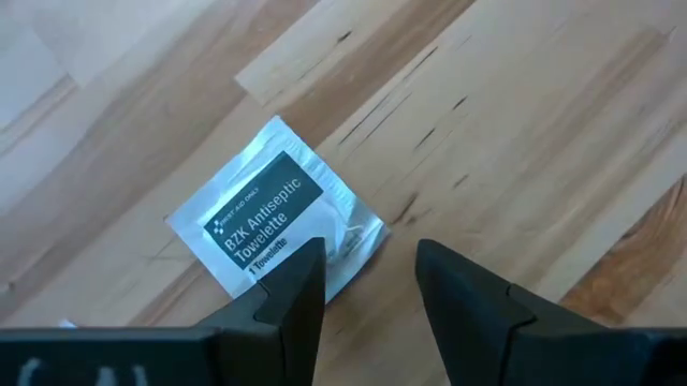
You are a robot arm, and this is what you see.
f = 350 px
<question>Estimate how far from the lens the dark label seen at column 273, row 219 is. (Unit: mm) A rough figure will do.</question>
<answer>113</answer>
<question>How far across, left or right, is the dark label seen at column 273, row 219 from the jaws? (Unit: mm) A rough figure will do. Use signs: + is right.</question>
<answer>-34</answer>
<question>How far above or below the gripper's pointing line is the dark label seen at column 273, row 219 in the wrist camera image? (Unit: mm) A rough figure will do. Count up as positive.</question>
<answer>10</answer>
